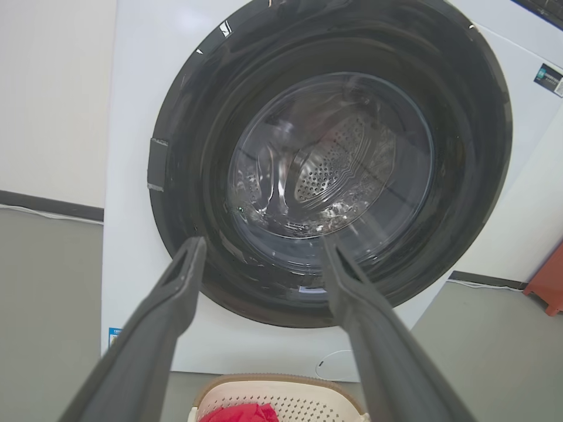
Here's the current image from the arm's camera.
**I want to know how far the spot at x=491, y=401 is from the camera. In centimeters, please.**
The depth is 74.2 cm.

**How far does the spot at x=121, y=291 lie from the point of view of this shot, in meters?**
The depth is 0.438 m.

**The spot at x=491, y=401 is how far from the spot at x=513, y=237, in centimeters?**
Estimated: 60.9 cm.

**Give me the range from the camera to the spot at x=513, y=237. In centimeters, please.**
Its depth is about 108.1 cm.

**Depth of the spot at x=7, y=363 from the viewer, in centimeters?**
49.2 cm.

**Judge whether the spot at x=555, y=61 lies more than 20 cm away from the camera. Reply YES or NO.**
YES

